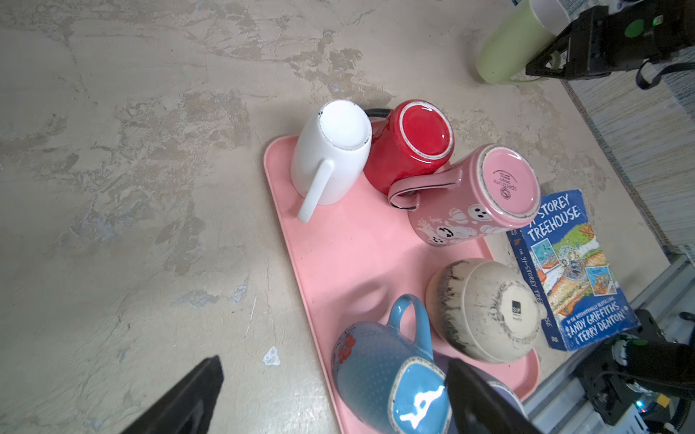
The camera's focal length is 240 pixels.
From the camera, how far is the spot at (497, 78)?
41 cm

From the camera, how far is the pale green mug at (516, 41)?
36 cm

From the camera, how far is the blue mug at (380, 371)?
19 cm

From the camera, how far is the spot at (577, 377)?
34 cm

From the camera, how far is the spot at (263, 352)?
25 cm

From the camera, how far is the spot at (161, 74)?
30 cm

